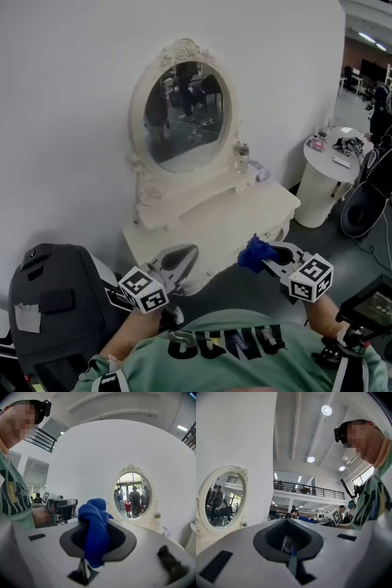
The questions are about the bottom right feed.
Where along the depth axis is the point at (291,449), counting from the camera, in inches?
Its depth is about 155.8in.
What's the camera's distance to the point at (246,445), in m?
Approximately 0.420m.
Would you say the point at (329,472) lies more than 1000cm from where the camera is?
no
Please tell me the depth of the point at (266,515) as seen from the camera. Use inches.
That's 61.5in.
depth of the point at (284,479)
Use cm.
Approximately 580.6cm.
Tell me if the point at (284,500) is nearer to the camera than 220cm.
no
